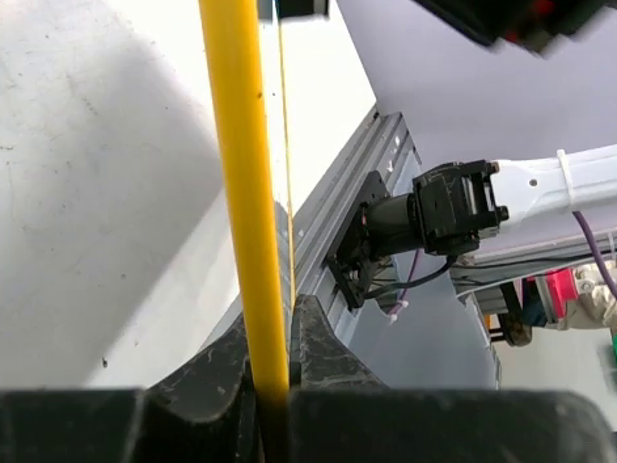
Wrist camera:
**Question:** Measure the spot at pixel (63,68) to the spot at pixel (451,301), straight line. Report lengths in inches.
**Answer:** 28

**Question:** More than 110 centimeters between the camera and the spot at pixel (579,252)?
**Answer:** no

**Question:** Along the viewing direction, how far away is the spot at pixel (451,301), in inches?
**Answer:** 33

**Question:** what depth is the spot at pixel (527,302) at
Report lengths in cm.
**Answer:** 160

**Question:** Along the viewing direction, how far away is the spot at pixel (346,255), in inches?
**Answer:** 21

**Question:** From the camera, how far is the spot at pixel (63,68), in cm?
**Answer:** 28

